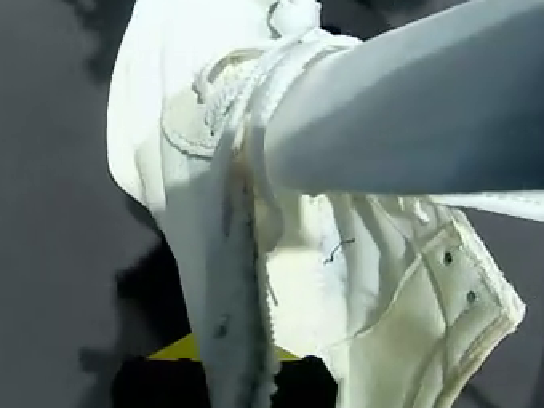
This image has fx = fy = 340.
[request] Say the depth of point <119, 34>. Use cm.
[reply] 20.7 cm.
[request] What's the straight distance from point <31, 40> over to point <87, 221>? Use cm.
[reply] 15.6 cm.
[request] What distance is point <31, 40> from the camera at? Use cm.
[reply] 19.2 cm.
[request] I'd like the distance from the camera to point <165, 252>. Use cm.
[reply] 20.0 cm.
[request] Depth reading at point <44, 234>? Use cm.
[reply] 18.5 cm.
[request] Tell me how far into the scene point <127, 308> sits, measured from the camera. Use cm.
[reply] 19.1 cm.
[request] Please estimate how far point <127, 308> lies from point <165, 252>. Use cm.
[reply] 4.4 cm.
[request] Report the depth value at point <61, 98>. Use cm.
[reply] 19.5 cm.
